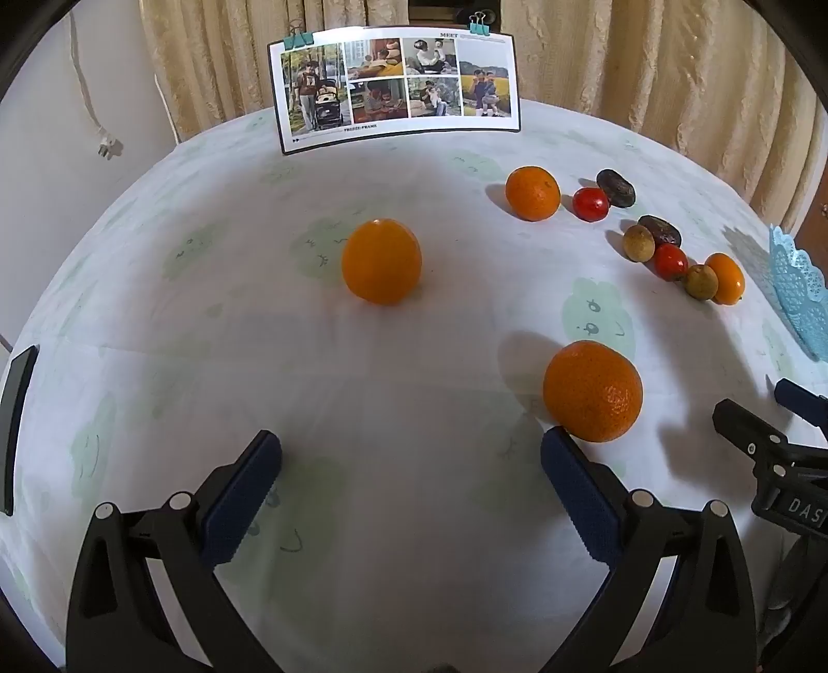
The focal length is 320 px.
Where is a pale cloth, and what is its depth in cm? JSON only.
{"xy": [206, 362], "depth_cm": 13.5}
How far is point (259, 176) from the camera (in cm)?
25.7
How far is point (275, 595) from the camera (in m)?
0.079
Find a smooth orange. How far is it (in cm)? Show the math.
Pixel: (381, 260)
Edge pixels: (341, 262), (422, 262)
Span in the image = 422 - 341 = 81 px
True span ≈ 3.6 cm
Depth = focal length × true span / span in the image = 320 × 3.6 / 81 = 14.2 cm
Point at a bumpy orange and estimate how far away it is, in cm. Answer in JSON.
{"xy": [593, 390], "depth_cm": 9.2}
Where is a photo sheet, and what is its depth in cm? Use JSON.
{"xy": [398, 87], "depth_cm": 27.2}
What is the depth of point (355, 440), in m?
0.115
